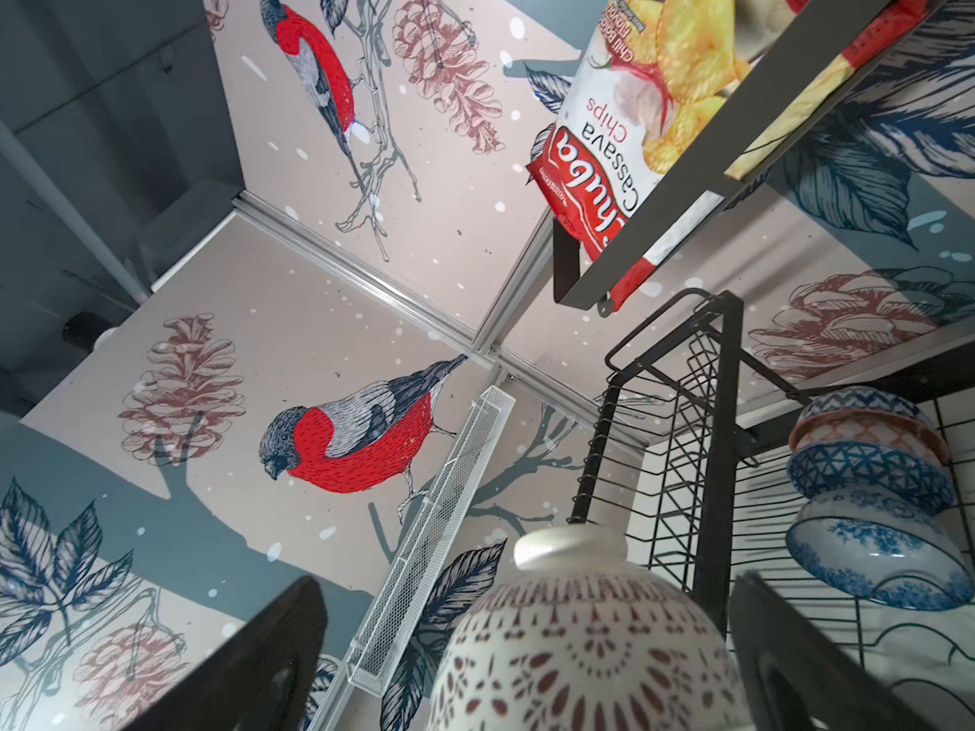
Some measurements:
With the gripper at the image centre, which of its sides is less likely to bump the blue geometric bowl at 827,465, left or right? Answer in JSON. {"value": "left"}
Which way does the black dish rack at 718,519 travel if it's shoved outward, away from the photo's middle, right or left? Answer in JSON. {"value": "right"}
